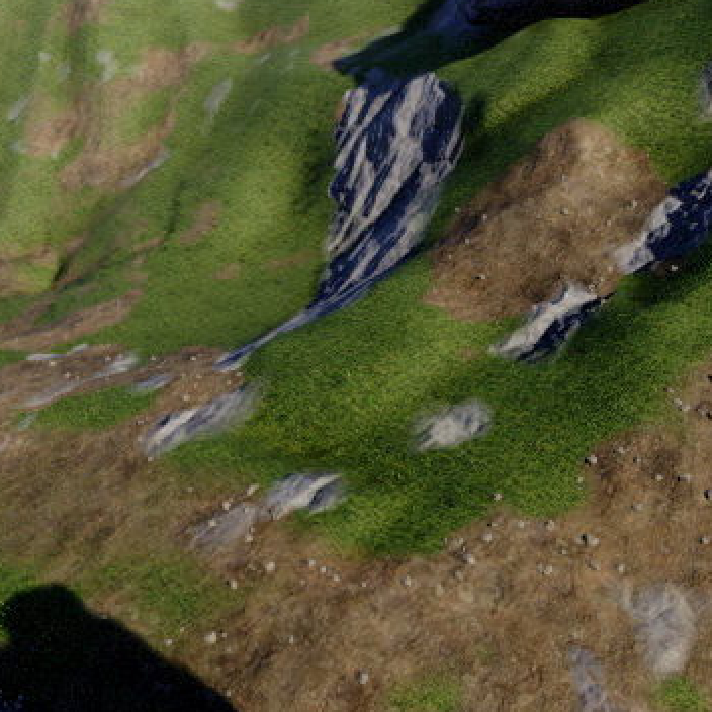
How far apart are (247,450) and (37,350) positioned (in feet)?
54.7

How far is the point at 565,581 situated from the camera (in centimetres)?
1654

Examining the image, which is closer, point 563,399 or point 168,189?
point 563,399

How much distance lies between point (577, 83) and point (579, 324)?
47.6 ft

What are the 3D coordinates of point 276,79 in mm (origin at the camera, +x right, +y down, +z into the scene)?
(-6259, -21208, 48348)

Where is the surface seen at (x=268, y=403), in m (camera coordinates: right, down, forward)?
(-3.50, 1.80, 25.01)

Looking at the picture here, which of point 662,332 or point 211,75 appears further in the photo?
point 211,75

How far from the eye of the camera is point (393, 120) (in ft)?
127

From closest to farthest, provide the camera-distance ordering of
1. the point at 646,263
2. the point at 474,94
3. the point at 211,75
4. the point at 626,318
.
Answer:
the point at 626,318 < the point at 646,263 < the point at 474,94 < the point at 211,75

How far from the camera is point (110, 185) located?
5052 centimetres

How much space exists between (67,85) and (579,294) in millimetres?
51253

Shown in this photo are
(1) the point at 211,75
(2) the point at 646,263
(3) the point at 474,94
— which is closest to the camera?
(2) the point at 646,263

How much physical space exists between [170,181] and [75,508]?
107 feet

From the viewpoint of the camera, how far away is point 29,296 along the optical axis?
43.5 m

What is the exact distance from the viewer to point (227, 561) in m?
18.6

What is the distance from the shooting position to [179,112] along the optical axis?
2083 inches

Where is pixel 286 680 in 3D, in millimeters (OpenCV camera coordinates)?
(-1702, 7575, 15439)

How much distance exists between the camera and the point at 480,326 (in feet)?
81.2

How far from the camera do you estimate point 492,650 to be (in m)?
15.5

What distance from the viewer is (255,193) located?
43293 mm

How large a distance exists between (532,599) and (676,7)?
27563mm

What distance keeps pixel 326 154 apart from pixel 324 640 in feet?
111

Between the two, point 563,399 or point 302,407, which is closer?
point 563,399
